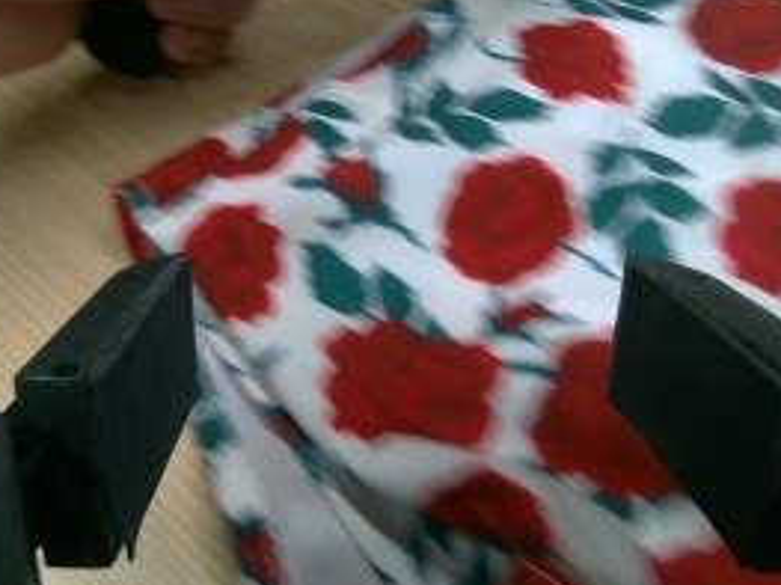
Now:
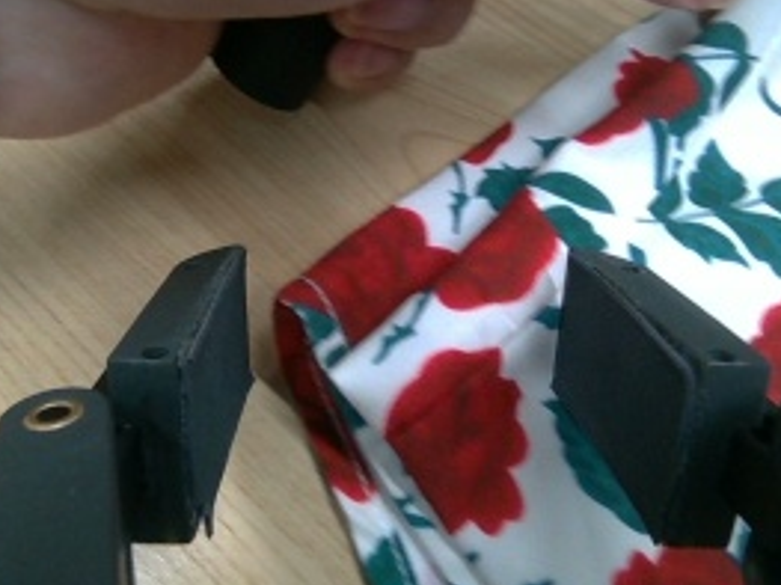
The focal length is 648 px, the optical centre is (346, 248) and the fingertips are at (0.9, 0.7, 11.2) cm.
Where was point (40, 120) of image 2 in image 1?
out of view
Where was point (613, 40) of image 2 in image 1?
[391, 21]
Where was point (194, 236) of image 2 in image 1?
[77, 176]
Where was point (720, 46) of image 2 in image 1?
[441, 11]
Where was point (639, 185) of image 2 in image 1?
[383, 110]
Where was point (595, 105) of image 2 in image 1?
[358, 59]
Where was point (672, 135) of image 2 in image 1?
[403, 71]
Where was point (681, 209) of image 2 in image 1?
[409, 118]
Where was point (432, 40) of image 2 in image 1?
[225, 21]
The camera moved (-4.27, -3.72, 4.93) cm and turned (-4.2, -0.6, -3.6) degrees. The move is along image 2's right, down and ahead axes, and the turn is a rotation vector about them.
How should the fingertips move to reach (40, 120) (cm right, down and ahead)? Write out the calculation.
In image 1: out of view, so can't triangulate
Estimated depth ~ 9.5 cm
Right of the camera = (x - centre x) * depth / focal length = (40 - 346) * 9.5 / 648 = -4.5 cm
Down from the camera = (y - centre y) * depth / focal length = (120 - 248) * 9.5 / 648 = -1.9 cm
From the fingertips = (right, down, depth) - fingertips = (-4.5, -1.9, 9.5) - (0.9, 0.7, 11.2) = (-5.4, -2.6, -1.7) cm
Between the fingers? no
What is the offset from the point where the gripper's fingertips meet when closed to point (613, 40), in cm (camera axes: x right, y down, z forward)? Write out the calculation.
In image 1: (391, 21)
Lens distortion: small
With the camera's turn undone = (391, 21) rotated by (4.2, 0.6, 3.6) degrees = (415, -30)
Shift in x = 415 - 613 = -198 px
Pixels from centre = 415 - 346 = 69 px
Depth = (focal length * move right - pixels from centre * move ahead) / shift = (648 * (-4.27) - 69 * 4.93) / (-198) = (-2766.96 - 340.17) / (-198) = -3107.13 / (-198) = 15.7 cm
Right of the camera = (x - centre x) * depth / focal length = (613 - 346) * 15.7 / 648 = 6.5 cm
Down from the camera = (y - centre y) * depth / focal length = (40 - 248) * 15.7 / 648 = -5.0 cm
From the fingertips = (right, down, depth) - fingertips = (6.5, -5.0, 15.7) - (0.9, 0.7, 11.2) = (5.6, -5.7, 4.5) cm
Between the fingers? no
